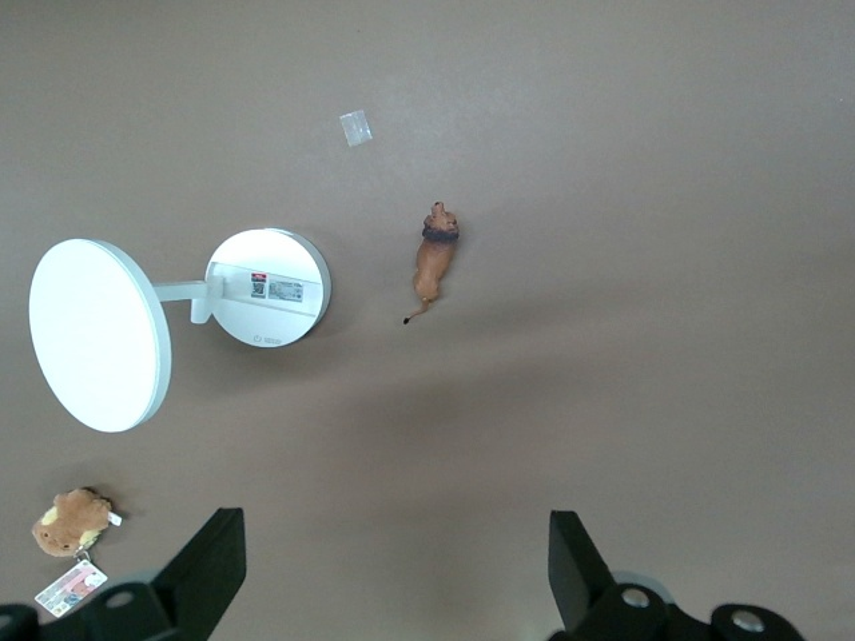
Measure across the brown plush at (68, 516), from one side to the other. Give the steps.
True size ≈ 6.5 cm
Edges: (54, 500), (92, 544)
Size in the image = √((92 − 54)² + (544 − 500)²) = 58 px
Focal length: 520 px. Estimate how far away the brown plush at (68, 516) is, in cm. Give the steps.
Distance from the camera = focal length × true size / size in the image = 520 × 6.5 / 58 = 58.3 cm
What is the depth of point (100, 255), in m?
0.29
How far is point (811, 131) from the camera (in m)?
0.50
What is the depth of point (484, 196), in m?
0.52
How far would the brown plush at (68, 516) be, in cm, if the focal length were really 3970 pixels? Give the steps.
Distance from the camera = focal length × true size / size in the image = 3970 × 6.5 / 58 = 444.9 cm
